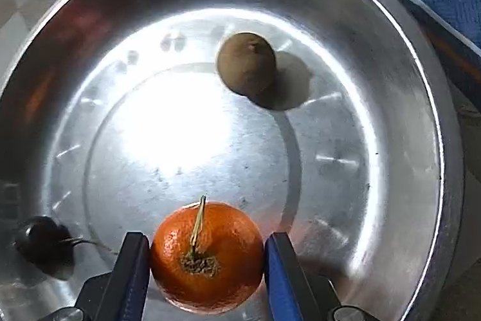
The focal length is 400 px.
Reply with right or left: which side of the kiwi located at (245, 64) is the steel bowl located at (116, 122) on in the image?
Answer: Left
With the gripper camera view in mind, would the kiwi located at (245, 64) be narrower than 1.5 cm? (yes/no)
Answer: No
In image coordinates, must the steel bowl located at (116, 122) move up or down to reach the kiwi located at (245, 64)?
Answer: Up
